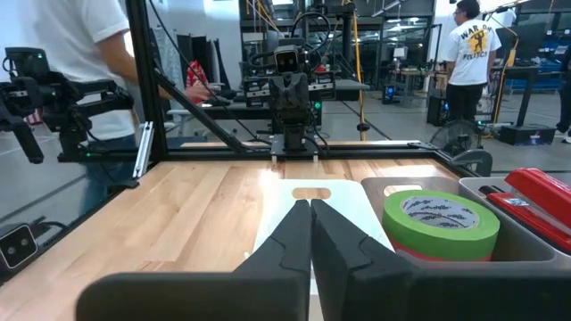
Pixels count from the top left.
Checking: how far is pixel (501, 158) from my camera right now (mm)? 3177
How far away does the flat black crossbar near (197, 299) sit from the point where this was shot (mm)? 35
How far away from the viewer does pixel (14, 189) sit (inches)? 96.2
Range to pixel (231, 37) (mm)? 4429
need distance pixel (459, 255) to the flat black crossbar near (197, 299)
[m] 0.321
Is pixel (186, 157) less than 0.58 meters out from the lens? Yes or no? no
